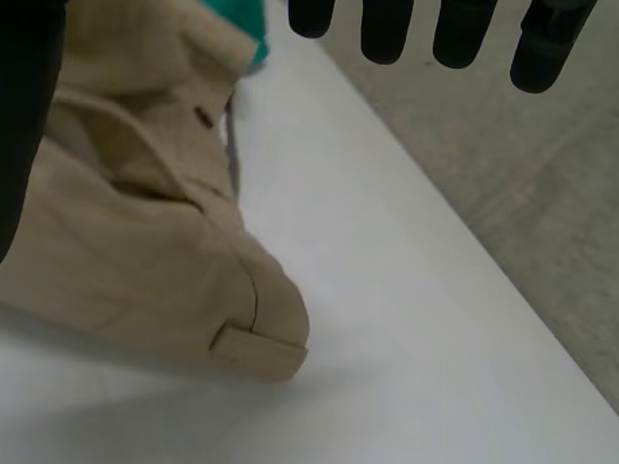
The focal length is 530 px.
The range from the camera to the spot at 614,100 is 59.3 centimeters.
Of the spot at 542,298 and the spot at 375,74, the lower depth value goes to the spot at 542,298.
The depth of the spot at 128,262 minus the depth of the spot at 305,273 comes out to -14.5 centimeters.
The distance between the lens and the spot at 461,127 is 70.9 centimeters.
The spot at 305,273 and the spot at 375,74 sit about 53.5 centimeters from each other.
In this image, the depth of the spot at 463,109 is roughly 70.9 centimeters.
